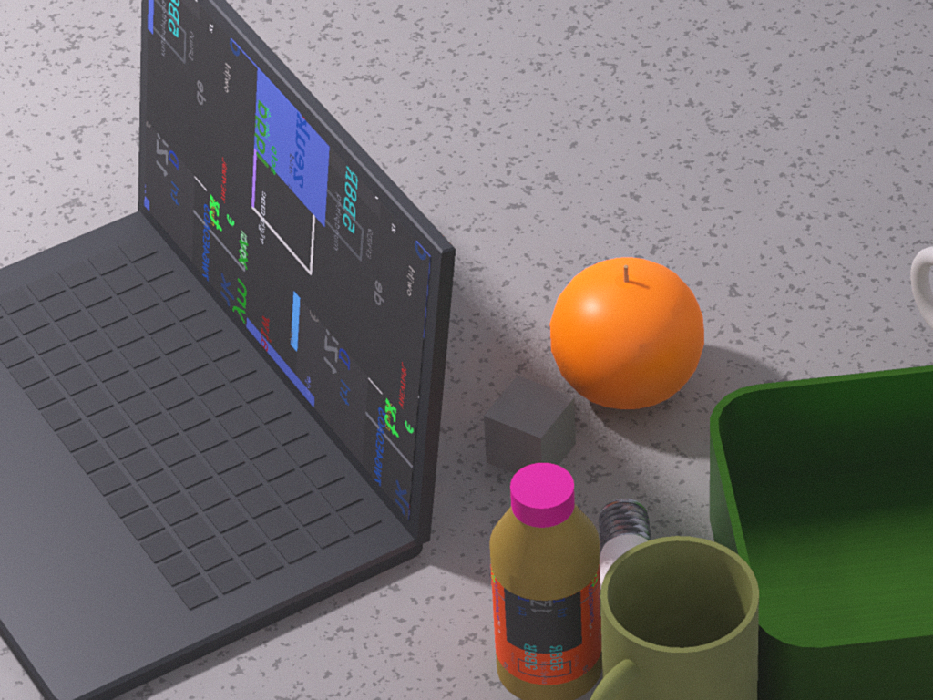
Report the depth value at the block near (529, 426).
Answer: 1.89 m.
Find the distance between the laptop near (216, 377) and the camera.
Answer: 1.95 m.
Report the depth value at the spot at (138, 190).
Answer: 2.05 m.
